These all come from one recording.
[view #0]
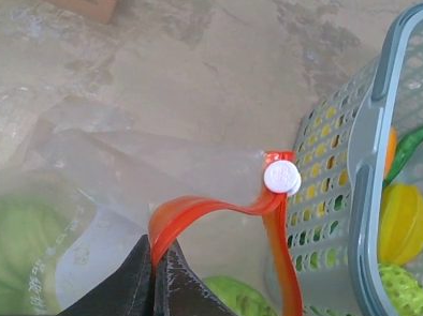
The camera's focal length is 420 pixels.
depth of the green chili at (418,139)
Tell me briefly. I'd estimate 18.6 in.
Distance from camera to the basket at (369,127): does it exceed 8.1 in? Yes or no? yes
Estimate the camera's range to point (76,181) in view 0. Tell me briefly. 14.8 in.
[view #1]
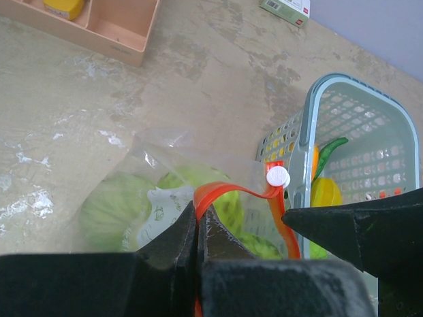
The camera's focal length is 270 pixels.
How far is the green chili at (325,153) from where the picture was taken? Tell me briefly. Estimated at 18.3 in.
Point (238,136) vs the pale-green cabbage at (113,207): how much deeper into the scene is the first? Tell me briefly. About 4.5 in.
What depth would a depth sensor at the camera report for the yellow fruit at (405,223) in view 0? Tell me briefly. About 17.5 in from the camera.
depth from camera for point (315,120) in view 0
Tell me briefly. 17.6 in from the camera.
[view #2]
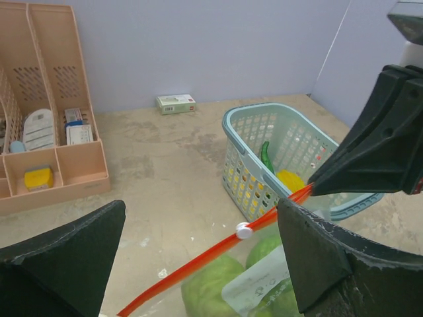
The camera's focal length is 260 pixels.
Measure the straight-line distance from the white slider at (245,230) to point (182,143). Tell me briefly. Just about 19.2 in.
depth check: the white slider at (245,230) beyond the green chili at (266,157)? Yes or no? no
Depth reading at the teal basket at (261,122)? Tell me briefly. Roughly 23.1 in.
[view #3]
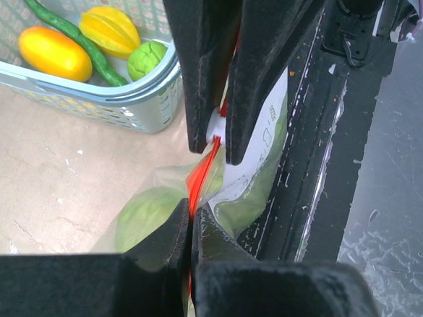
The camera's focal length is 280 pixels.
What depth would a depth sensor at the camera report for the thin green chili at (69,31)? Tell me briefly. Looks like 15.6 in.
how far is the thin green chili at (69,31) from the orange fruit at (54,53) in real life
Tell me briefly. It comes to 2.3 in.
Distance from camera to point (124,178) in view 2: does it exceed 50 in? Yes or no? no
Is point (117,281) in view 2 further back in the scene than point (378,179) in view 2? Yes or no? yes
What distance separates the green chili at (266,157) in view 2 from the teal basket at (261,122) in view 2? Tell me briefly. Just about 3.5 in.
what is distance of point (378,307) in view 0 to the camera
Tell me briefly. Around 10.0 in.
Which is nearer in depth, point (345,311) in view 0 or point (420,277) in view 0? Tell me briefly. Point (345,311) in view 0 is the nearer one.
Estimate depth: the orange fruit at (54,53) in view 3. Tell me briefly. Approximately 14.1 in.
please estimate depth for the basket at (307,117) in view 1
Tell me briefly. 12.5 in or so.
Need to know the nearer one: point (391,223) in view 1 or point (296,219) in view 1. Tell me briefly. Point (391,223) in view 1 is closest.
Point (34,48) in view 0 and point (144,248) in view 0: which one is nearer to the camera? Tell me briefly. Point (144,248) in view 0 is the nearer one.
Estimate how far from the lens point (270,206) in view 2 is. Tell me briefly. About 17.3 in from the camera.
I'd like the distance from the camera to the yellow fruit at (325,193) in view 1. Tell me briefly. 17.5 in or so.
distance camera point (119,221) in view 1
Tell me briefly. 13.9 in from the camera.
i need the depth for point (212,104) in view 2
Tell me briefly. It's 34.8 in away.
